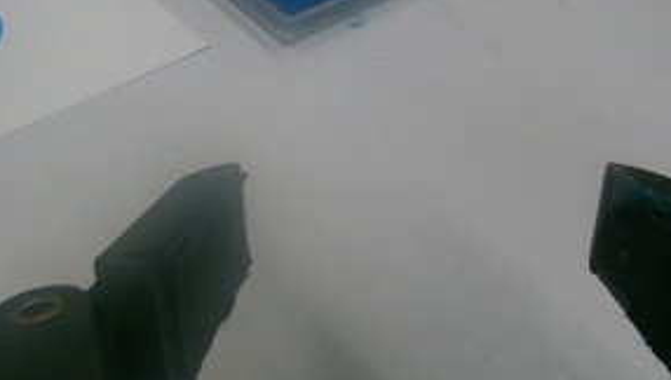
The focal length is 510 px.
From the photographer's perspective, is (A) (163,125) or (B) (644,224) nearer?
(B) (644,224)

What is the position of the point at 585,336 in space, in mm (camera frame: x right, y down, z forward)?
(78, 46, 153)

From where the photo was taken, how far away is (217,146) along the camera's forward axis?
172 millimetres

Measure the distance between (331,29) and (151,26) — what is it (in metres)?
0.07

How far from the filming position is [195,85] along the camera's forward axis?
0.611ft

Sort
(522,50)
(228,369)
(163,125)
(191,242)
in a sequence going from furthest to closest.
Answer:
(522,50), (163,125), (228,369), (191,242)

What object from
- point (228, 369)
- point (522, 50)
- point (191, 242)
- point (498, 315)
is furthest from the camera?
point (522, 50)

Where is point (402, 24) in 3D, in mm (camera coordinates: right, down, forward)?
(31, -76, 230)

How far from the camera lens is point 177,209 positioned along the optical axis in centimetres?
8.1

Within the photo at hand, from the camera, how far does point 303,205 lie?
165mm

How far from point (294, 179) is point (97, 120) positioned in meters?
0.07

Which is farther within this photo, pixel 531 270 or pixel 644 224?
pixel 531 270

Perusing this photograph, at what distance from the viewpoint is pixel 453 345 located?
0.14m

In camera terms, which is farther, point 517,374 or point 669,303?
point 517,374

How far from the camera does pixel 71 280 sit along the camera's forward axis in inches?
5.50

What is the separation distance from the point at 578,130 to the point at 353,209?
111 mm

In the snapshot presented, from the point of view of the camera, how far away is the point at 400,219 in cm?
16.8

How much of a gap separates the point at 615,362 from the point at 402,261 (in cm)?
7.3

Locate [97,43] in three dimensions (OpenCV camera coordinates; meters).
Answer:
(-0.085, -0.053, 0.190)

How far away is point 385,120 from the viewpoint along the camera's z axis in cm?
19.3

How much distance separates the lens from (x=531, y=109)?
0.21 m

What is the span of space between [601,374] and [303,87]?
0.14 m

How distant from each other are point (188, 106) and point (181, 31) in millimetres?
39
